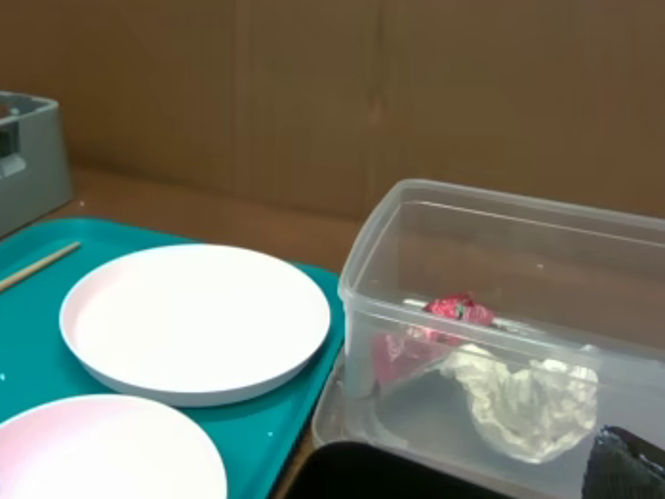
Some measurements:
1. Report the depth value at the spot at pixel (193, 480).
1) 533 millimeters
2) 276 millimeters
2)
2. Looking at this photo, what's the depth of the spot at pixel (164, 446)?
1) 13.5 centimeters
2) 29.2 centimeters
2)
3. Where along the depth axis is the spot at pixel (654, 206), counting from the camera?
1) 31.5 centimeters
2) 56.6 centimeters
2)
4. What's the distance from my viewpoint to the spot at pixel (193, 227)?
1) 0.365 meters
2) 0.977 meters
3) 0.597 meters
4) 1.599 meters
3)
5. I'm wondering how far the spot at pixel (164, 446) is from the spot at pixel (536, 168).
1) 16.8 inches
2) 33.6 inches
1)
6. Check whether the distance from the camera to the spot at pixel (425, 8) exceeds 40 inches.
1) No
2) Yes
1)
